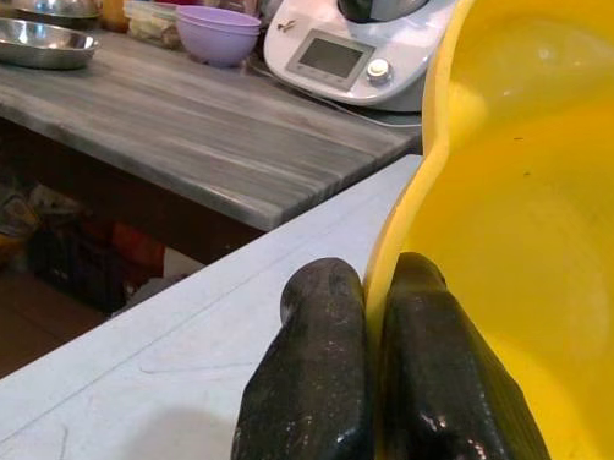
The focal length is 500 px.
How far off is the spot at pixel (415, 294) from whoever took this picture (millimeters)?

74 mm

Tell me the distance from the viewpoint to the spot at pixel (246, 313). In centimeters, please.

24.2 cm

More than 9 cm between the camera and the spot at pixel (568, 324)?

yes

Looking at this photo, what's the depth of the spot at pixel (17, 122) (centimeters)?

48.4 cm

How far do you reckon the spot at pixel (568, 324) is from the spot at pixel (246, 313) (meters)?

0.147 m

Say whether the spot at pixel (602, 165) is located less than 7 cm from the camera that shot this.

no

